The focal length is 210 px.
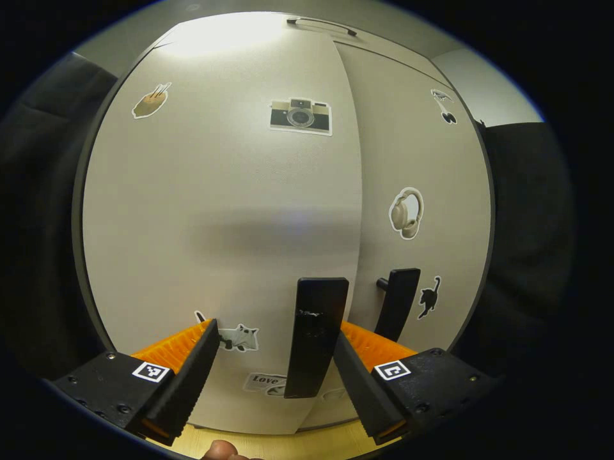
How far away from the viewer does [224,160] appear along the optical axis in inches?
4.72

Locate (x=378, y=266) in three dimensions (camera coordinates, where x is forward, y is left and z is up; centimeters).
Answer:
(16.7, -6.3, -3.5)

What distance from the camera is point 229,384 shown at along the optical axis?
0.129 metres

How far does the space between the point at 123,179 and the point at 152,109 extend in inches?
2.91

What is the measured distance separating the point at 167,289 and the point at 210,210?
0.243ft

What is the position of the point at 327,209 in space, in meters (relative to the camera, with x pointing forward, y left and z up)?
(0.135, -0.014, 0.016)

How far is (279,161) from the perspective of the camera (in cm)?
12.7

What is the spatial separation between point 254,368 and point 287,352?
0.036m

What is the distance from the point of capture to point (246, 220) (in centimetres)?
12.5

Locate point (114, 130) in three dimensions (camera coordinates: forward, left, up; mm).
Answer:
(99, 165, 106)

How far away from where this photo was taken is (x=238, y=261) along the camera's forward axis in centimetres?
12.5

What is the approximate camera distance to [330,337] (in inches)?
4.47

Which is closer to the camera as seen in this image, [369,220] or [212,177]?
[212,177]

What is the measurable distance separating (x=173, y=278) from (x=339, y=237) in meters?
0.120

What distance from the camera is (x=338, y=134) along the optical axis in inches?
5.31

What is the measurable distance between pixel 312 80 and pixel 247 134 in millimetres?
87

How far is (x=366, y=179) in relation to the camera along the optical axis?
0.163m

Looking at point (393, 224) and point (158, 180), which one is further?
point (393, 224)

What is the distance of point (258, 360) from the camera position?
133 mm

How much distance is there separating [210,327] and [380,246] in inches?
5.86
